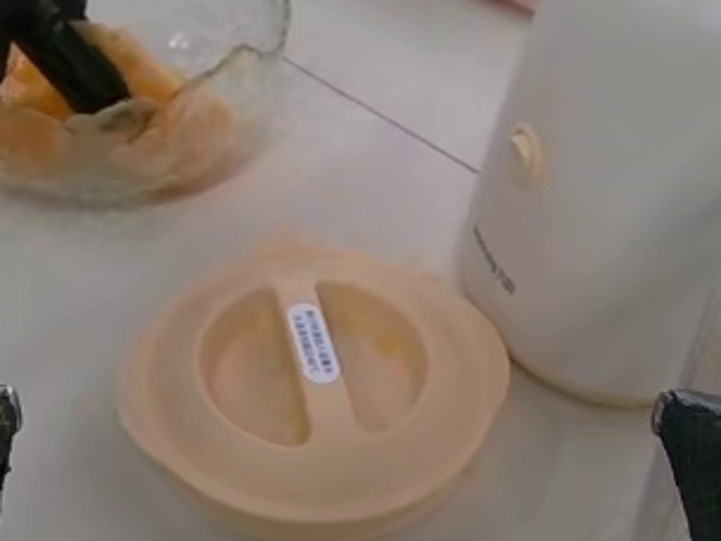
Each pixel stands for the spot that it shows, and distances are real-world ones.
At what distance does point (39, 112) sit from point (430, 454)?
0.208 meters

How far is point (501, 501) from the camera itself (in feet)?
1.040

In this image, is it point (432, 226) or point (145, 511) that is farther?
point (432, 226)

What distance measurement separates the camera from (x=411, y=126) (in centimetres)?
48.8

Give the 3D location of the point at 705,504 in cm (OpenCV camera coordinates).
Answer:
(3.4, 2.3, 9.4)

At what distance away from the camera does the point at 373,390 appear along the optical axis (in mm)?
332

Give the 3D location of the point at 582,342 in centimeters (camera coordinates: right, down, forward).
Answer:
(7.9, 2.6, 34.2)

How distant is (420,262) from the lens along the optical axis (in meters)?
0.412

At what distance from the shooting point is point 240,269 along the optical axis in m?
0.363

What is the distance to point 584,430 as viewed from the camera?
13.55 inches

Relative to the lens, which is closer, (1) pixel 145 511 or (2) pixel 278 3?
(1) pixel 145 511

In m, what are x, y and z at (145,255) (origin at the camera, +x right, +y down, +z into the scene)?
(-0.092, -0.007, 0.397)

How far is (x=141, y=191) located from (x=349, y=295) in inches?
4.70

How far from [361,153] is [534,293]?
0.497 ft

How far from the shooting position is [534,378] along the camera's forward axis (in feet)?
1.192

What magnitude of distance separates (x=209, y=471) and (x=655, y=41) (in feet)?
0.614

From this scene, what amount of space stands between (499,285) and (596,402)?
0.057m

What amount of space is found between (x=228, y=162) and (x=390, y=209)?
79 mm

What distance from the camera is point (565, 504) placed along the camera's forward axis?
0.319m

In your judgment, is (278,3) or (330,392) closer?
(330,392)

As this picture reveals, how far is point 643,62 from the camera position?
0.291 m
